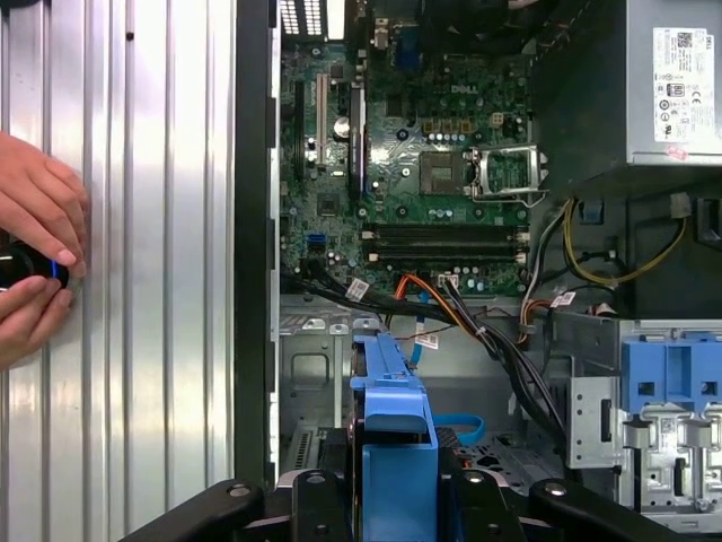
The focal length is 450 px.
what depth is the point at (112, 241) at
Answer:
44.3 cm
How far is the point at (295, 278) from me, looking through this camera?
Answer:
40.0 cm
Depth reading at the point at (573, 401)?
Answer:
29.4 cm
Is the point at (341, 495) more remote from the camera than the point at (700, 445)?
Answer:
no
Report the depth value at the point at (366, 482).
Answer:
12.1 cm
